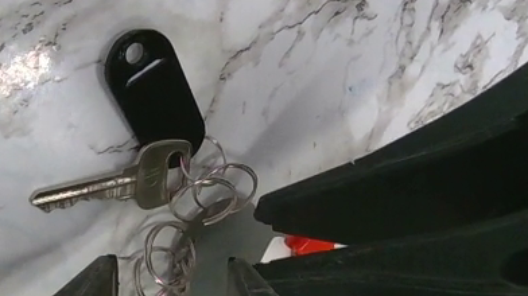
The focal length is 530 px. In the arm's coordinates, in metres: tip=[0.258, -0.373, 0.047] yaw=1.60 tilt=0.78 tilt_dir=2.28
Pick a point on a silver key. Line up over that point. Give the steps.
Silver key: pixel (143, 182)
Going straight down, the gripper lands at: (116, 230)
Gap right in the image ≈ 0.009 m
Gap up in the image ≈ 0.016 m
Image right, in the arm's axes = (cos(yaw), sin(yaw)) = (cos(1.60), sin(1.60)) = (-0.029, 1.000)
Image up, in the arm's axes = (-sin(yaw), cos(yaw)) = (-1.000, -0.029)
Move = gap right · image right + gap up · image up = 0.009 · (-0.029, 1.000) + 0.016 · (-1.000, -0.029) = (-0.016, 0.009) m
Target = tip + move = (0.258, -0.373) + (-0.016, 0.009) = (0.242, -0.364) m
Distance to move = √((-0.016)² + 0.009²) = 0.018 m
Lined up before moving (within 0.02 m)? 0.018 < 0.02, so yes
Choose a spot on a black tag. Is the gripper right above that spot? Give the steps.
Black tag: pixel (146, 81)
Going straight down, the gripper lands at: (116, 230)
Gap right in the image ≈ 0.009 m
Gap up in the image ≈ 0.048 m
Image right, in the arm's axes = (cos(yaw), sin(yaw)) = (cos(1.60), sin(1.60)) = (-0.029, 1.000)
Image up, in the arm's axes = (-sin(yaw), cos(yaw)) = (-1.000, -0.029)
Move = gap right · image right + gap up · image up = 0.009 · (-0.029, 1.000) + 0.048 · (-1.000, -0.029) = (-0.048, 0.008) m
Target = tip + move = (0.258, -0.373) + (-0.048, 0.008) = (0.210, -0.365) m
Distance to move = √((-0.048)² + 0.008²) = 0.049 m
Lined up (within 0.02 m)? 0.049 ≥ 0.02, so no
